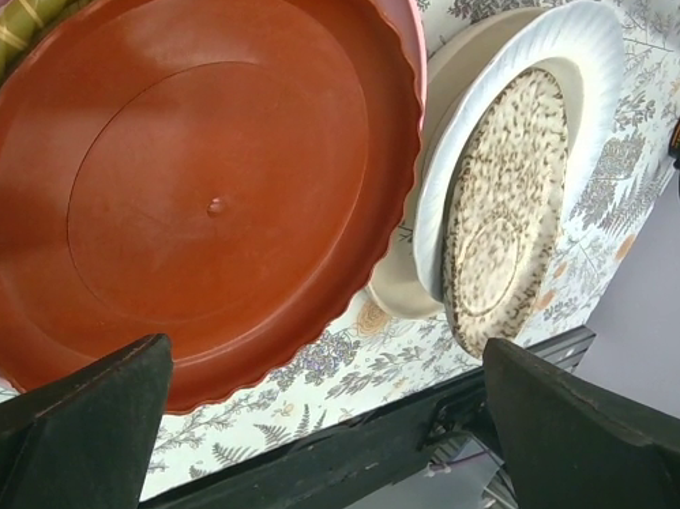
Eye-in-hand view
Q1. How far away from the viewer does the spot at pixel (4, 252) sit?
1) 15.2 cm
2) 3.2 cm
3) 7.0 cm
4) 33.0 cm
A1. 1) 15.2 cm

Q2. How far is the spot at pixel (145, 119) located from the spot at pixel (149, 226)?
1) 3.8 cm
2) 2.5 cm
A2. 1) 3.8 cm

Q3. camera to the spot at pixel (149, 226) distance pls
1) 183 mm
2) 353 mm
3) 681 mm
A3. 1) 183 mm

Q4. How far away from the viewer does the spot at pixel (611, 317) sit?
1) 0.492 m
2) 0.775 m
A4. 2) 0.775 m

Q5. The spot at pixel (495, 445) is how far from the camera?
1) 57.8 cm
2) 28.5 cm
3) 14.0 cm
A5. 1) 57.8 cm

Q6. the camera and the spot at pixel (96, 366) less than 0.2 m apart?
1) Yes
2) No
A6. 1) Yes

